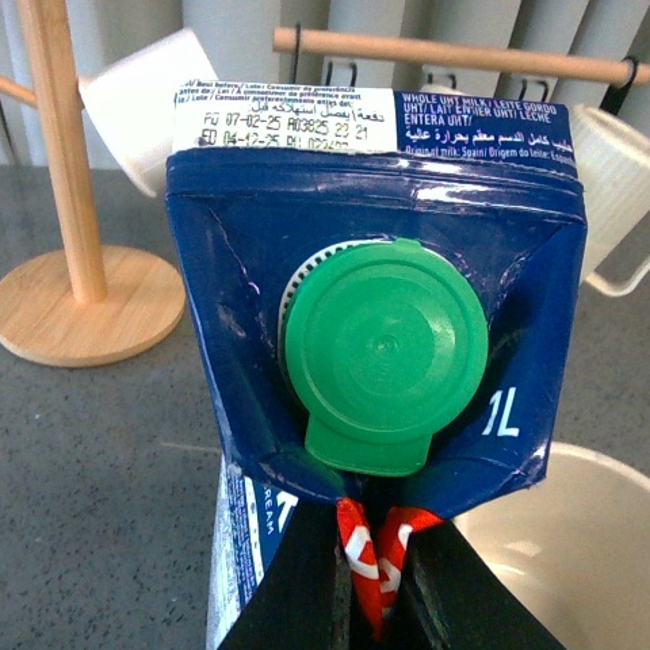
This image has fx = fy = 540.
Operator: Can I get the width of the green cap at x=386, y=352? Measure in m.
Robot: ~0.029m
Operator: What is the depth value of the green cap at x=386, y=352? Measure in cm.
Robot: ~7.6cm
